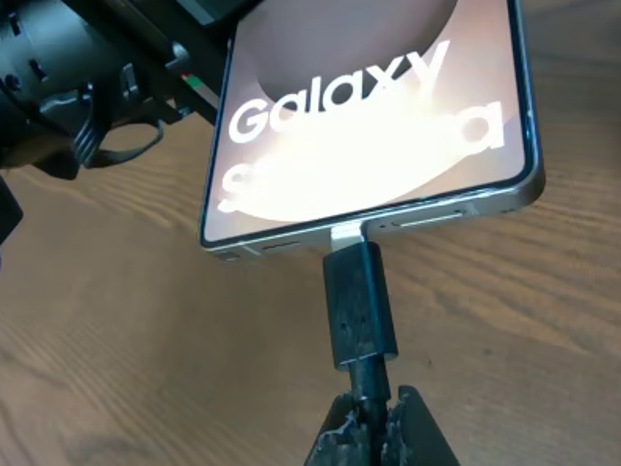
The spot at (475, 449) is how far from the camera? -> 28.2 centimetres
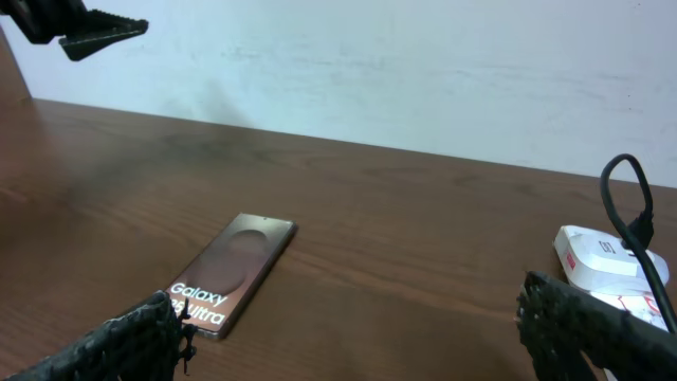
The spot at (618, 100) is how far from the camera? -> 49.0 centimetres
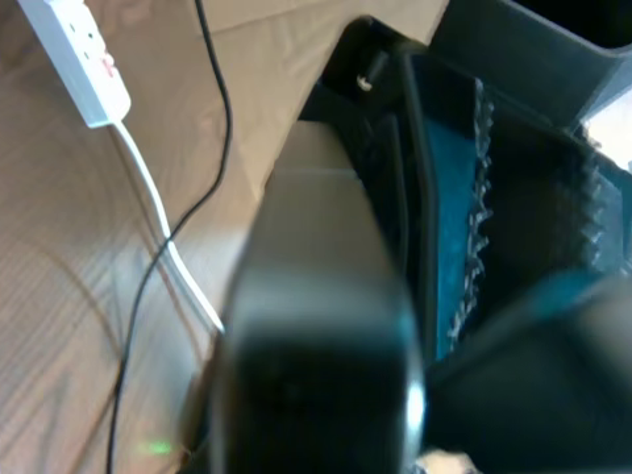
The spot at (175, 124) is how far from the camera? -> 57.6 centimetres
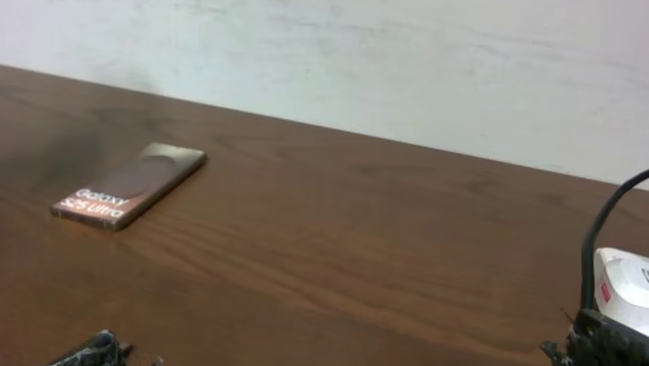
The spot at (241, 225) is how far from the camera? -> 42.1 centimetres
